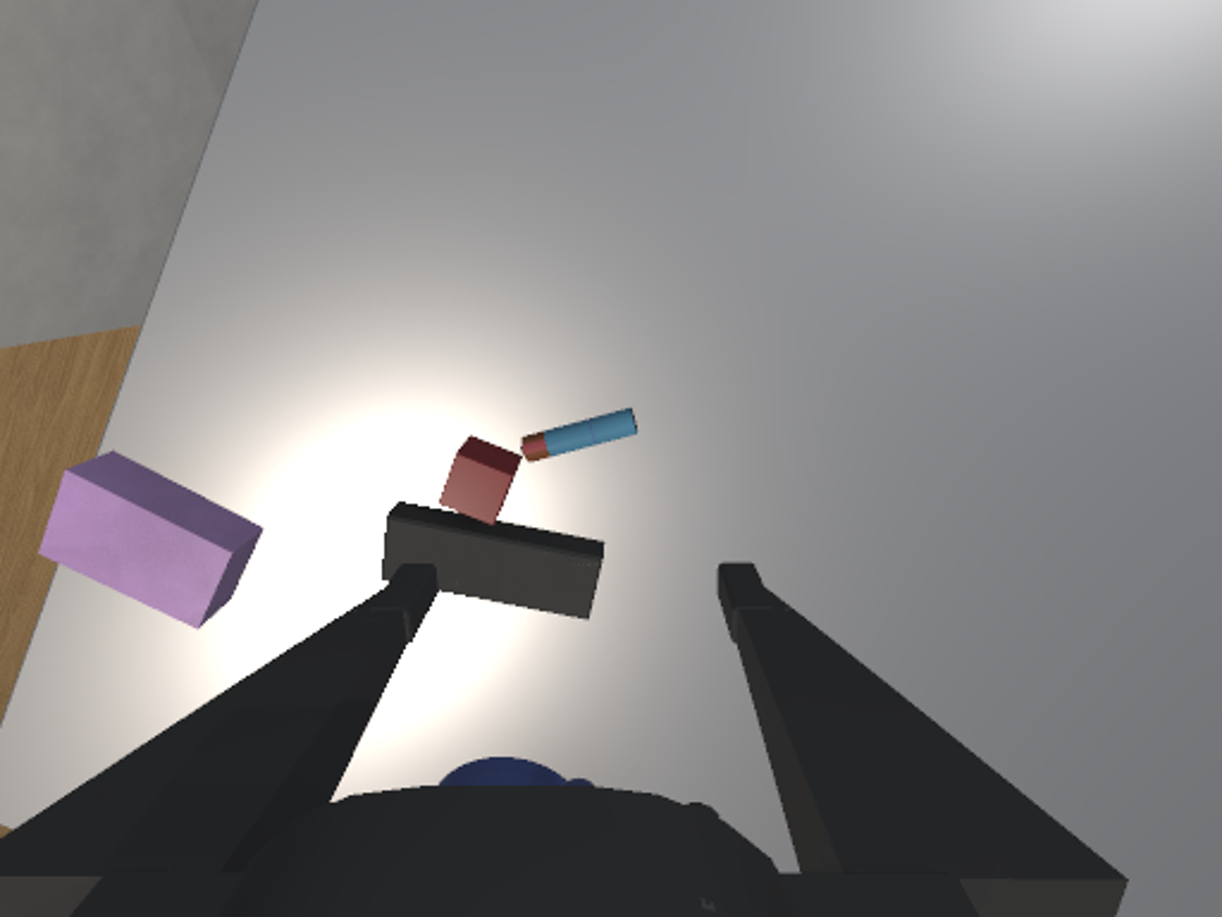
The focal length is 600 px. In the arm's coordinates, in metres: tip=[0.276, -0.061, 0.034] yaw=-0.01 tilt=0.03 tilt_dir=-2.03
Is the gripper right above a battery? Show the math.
Battery: pixel (578, 435)
Where the gripper would land: (596, 445)
Error right in the picture ≈ -0.006 m
Error up in the picture ≈ 0.007 m
Picture right, in the arm's axes = (cos(yaw), sin(yaw)) = (cos(-0.01), sin(-0.01)) = (1.000, -0.010)
Picture up, in the arm's axes = (-sin(yaw), cos(yaw)) = (0.010, 1.000)
Move = error right * picture right + error up * picture up = -0.006 * (1.000, -0.010) + 0.007 * (0.010, 1.000) = (-0.006, 0.007) m
New position = tip + move = (0.276, -0.061) + (-0.006, 0.007) = (0.270, -0.054) m
Length of the move = sqrt((-0.006)^2 + 0.007^2) = 0.009 m
Lined up (within 0.02 m)? 0.009 < 0.02, so yes
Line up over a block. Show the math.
Block: pixel (495, 559)
Where the gripper would land: (596, 445)
Error right in the picture ≈ -0.041 m
Error up in the picture ≈ -0.042 m
Picture right, in the arm's axes = (cos(yaw), sin(yaw)) = (cos(-0.01), sin(-0.01)) = (1.000, -0.010)
Picture up, in the arm's axes = (-sin(yaw), cos(yaw)) = (0.010, 1.000)
Move = error right * picture right + error up * picture up = -0.041 * (1.000, -0.010) + (-0.042) * (0.010, 1.000) = (-0.041, -0.042) m
New position = tip + move = (0.276, -0.061) + (-0.041, -0.042) = (0.235, -0.103) m
Length of the move = sqrt((-0.041)^2 + (-0.042)^2) = 0.059 m
Lined up to begin with (within 0.02 m)? 0.059 >= 0.02, so no
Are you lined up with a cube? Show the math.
Cube: pixel (480, 478)
Where the gripper would land: (596, 445)
Error right in the picture ≈ -0.042 m
Error up in the picture ≈ -0.005 m
Picture right, in the arm's axes = (cos(yaw), sin(yaw)) = (cos(-0.01), sin(-0.01)) = (1.000, -0.010)
Picture up, in the arm's axes = (-sin(yaw), cos(yaw)) = (0.010, 1.000)
Move = error right * picture right + error up * picture up = -0.042 * (1.000, -0.010) + (-0.005) * (0.010, 1.000) = (-0.042, -0.005) m
New position = tip + move = (0.276, -0.061) + (-0.042, -0.005) = (0.234, -0.066) m
Length of the move = sqrt((-0.042)^2 + (-0.005)^2) = 0.042 m
Lined up (within 0.02 m)? 0.042 >= 0.02, so no
